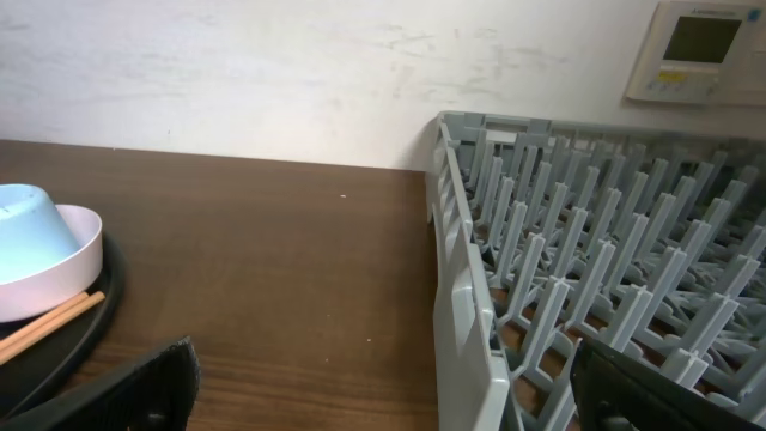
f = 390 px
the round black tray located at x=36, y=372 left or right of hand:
left
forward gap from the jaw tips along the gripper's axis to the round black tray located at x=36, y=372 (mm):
127
